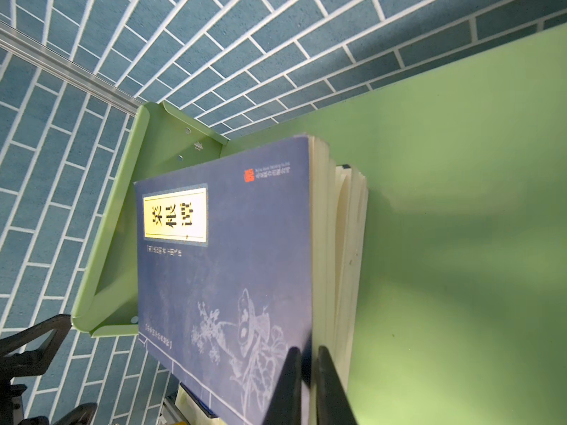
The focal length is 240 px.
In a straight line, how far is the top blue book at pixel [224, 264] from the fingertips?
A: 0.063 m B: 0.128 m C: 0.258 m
A
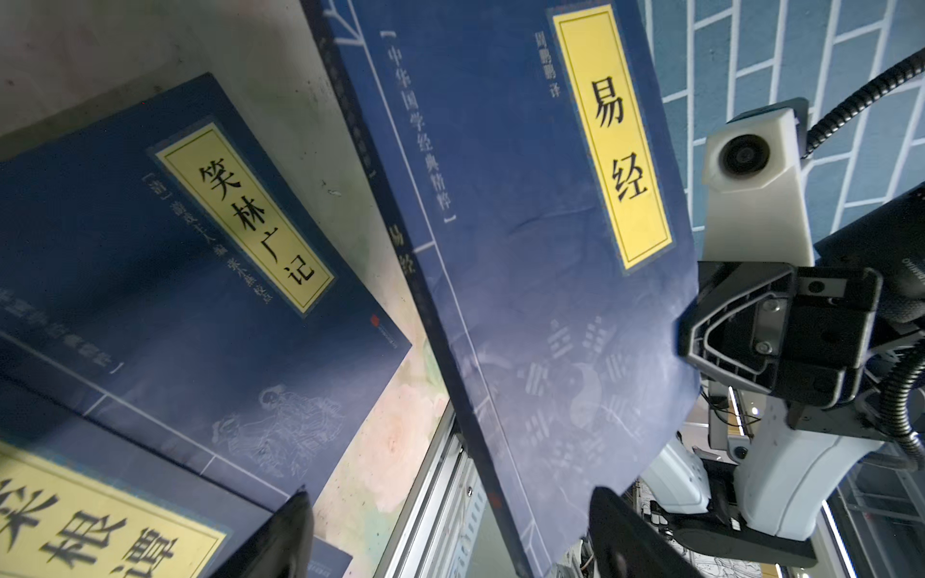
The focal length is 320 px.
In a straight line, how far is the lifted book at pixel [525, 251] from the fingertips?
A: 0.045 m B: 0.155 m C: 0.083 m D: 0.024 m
C
